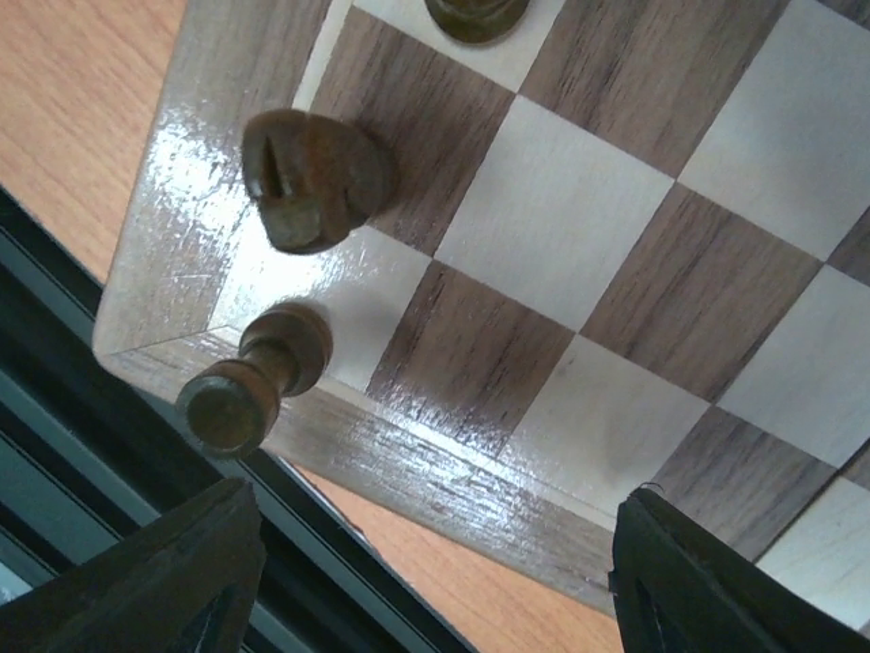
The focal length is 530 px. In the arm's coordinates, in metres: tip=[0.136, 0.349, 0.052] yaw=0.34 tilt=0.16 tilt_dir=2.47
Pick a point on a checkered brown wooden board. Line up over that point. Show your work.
Checkered brown wooden board: at (605, 295)
Going straight down, the gripper lands at: (448, 469)
Gap right in the image ≈ 0.027 m
Gap up in the image ≈ 0.038 m
Image right, in the arm's axes = (cos(yaw), sin(yaw)) = (cos(0.34), sin(0.34)) = (0.943, 0.333)
Image up, in the arm's axes = (-sin(yaw), cos(yaw)) = (-0.333, 0.943)
Move = gap right * image right + gap up * image up = 0.027 * (0.943, 0.333) + 0.038 * (-0.333, 0.943) = (0.013, 0.045) m
Goal = tip + move = (0.136, 0.349) + (0.013, 0.045) = (0.149, 0.394) m
Length of the move = sqrt(0.013^2 + 0.045^2) = 0.047 m
Lined up already (within 0.02 m)? 0.047 >= 0.02, so no
